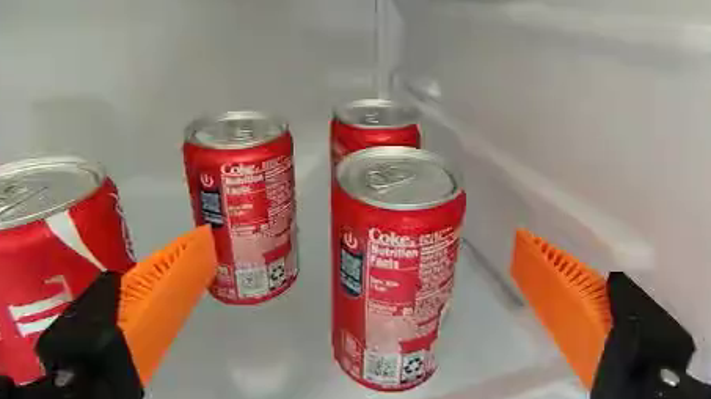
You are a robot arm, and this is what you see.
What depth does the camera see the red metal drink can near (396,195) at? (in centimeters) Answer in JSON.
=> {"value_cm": 14.5}
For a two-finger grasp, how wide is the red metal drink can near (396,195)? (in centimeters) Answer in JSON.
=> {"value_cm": 5.1}
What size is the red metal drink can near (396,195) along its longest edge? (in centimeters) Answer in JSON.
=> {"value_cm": 11.2}
